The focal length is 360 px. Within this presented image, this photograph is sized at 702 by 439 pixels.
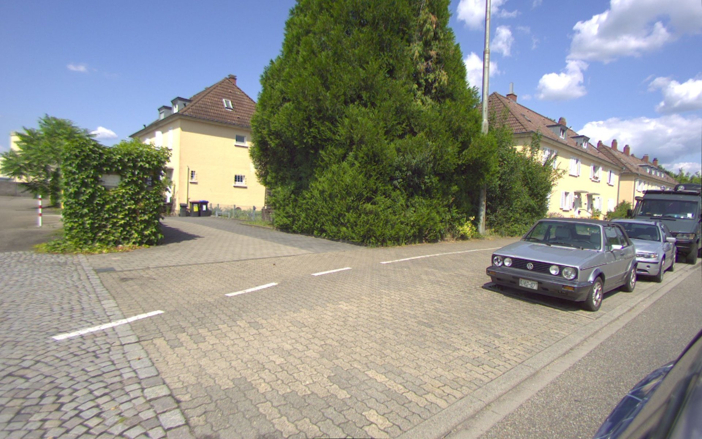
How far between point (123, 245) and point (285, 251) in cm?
405

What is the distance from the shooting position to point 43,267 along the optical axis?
6685 mm

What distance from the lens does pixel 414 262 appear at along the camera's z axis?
8.84 m

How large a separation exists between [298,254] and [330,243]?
2412mm

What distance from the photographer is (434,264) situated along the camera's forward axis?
8570 millimetres

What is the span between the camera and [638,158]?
54378 millimetres

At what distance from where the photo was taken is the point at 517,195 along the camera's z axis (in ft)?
59.6

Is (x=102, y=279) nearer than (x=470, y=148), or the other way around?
(x=102, y=279)

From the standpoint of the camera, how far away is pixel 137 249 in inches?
352

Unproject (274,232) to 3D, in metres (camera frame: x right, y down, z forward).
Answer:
(-2.91, 0.66, 14.59)

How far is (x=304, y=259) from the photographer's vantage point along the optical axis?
8.70 m

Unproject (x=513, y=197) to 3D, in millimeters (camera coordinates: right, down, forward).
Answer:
(8016, -850, 17424)

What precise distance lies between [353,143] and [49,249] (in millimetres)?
8720

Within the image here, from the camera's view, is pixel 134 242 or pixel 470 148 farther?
pixel 470 148

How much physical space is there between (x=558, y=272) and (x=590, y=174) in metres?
32.8

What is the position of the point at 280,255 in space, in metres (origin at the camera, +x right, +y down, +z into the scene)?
(-1.65, 0.97, 9.07)

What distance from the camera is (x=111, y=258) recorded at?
7885 millimetres

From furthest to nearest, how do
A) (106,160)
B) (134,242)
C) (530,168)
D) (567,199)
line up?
(567,199), (530,168), (134,242), (106,160)

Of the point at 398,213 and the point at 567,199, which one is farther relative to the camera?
the point at 567,199

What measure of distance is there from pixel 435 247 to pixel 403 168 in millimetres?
2689

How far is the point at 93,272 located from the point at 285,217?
8.42m

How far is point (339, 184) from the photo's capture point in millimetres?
11979

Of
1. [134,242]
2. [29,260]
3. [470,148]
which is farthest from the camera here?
[470,148]
